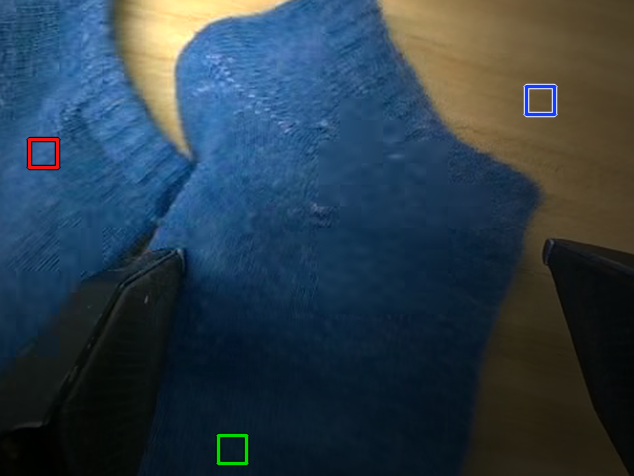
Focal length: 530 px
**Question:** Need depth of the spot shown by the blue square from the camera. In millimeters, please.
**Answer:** 135 millimetres.

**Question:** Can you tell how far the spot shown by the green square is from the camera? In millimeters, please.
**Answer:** 98 millimetres.

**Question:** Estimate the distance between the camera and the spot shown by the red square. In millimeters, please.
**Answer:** 111 millimetres.

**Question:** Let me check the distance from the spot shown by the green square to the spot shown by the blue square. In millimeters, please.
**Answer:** 112 millimetres.

